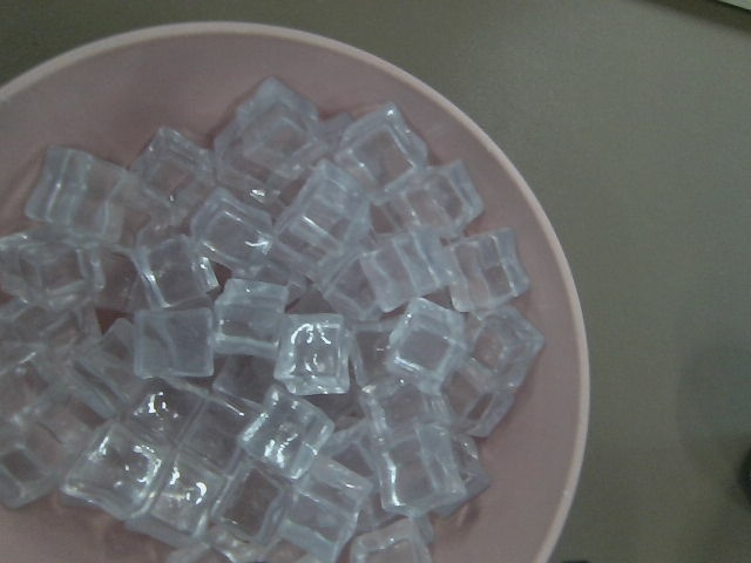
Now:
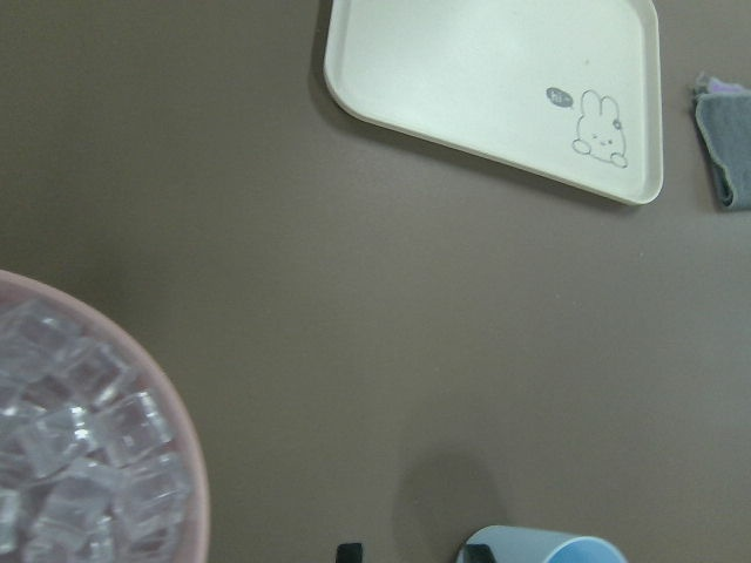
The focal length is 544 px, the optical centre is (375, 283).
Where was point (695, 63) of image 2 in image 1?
out of view
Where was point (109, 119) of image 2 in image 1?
out of view
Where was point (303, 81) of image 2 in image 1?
out of view
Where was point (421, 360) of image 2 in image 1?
[686, 236]
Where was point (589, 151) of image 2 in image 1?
out of view
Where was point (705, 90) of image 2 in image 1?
out of view
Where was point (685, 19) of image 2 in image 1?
out of view
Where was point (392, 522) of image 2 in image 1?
[665, 412]
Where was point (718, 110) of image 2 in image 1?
out of view
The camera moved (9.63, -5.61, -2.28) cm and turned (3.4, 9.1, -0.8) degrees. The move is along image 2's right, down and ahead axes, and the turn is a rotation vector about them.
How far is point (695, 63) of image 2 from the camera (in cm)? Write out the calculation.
Same point in image 1: out of view, so can't triangulate
Estimated depth ≈ 53.9 cm
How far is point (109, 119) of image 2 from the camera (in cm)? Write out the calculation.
Same point in image 1: out of view, so can't triangulate
Estimated depth ≈ 31.0 cm
